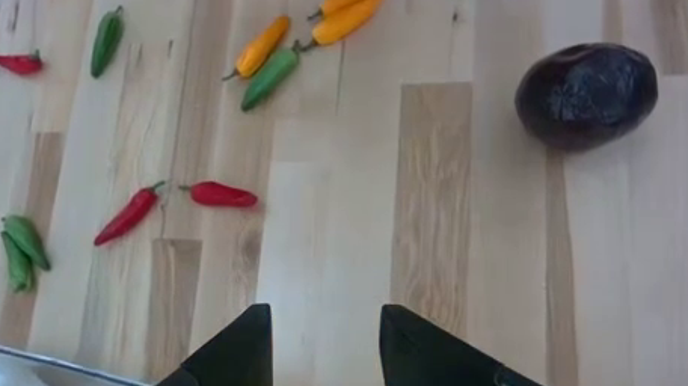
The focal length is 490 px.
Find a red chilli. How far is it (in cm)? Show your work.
Position in the image: (144, 201)
Opposite edges: (100, 245), (163, 182)
Apparent size = √((163 − 100)² + (245 − 182)²) = 89 px
True size ≈ 6.5 cm
Depth = focal length × true size / apparent size = 490 × 6.5 / 89 = 35.8 cm
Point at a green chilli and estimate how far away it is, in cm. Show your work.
Position in the image: (110, 26)
Opposite edges: (98, 77), (115, 9)
Apparent size = √((115 − 98)² + (77 − 9)²) = 70 px
True size ≈ 5.5 cm
Depth = focal length × true size / apparent size = 490 × 5.5 / 70 = 38.5 cm
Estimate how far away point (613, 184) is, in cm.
28.7
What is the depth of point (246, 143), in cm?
35.3
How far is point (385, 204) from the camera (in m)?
0.319
